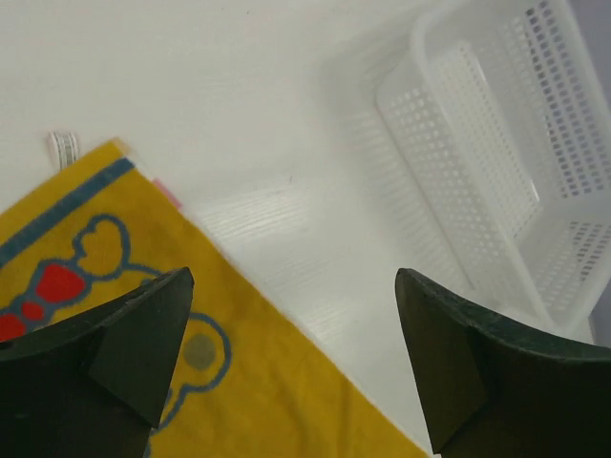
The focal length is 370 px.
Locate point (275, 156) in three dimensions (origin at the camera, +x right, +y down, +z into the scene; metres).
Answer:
(-0.029, -0.070, 0.335)

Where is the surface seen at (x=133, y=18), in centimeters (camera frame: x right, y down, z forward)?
(-13.4, -16.5, 28.2)

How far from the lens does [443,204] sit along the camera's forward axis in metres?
0.394

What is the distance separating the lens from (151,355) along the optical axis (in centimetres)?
11.1

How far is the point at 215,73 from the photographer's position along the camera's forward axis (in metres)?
0.312

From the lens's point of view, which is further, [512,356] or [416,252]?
[416,252]

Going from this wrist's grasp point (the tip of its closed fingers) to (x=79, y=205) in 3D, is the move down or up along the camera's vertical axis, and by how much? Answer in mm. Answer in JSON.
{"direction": "up", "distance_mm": 36}

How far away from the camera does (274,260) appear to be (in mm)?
330

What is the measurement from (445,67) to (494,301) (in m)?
0.282

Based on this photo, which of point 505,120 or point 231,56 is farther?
point 505,120

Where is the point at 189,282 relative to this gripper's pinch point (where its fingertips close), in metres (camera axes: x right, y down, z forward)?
(-0.042, 0.003, 0.002)

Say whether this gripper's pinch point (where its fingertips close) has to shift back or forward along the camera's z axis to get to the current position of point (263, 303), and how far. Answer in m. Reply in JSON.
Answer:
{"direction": "forward", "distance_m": 0.173}

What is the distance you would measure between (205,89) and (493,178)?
374 millimetres

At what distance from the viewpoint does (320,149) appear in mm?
359

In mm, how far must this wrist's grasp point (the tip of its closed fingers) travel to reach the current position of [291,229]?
192

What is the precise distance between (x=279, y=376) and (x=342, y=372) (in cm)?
6.7

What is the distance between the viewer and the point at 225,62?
31.7cm

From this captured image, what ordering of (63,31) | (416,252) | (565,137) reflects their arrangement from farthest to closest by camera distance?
1. (565,137)
2. (416,252)
3. (63,31)

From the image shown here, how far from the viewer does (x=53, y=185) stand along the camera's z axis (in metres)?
0.250

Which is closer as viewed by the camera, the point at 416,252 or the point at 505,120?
the point at 416,252

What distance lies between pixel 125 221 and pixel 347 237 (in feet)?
0.649

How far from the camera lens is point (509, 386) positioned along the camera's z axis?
2.69 inches

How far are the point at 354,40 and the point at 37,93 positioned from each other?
0.951 feet

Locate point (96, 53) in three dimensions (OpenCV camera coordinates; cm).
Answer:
(-15.4, -13.1, 26.9)

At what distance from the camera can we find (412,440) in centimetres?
40.0

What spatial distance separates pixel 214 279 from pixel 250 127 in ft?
0.440

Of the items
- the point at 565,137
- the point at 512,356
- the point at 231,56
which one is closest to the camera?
the point at 512,356
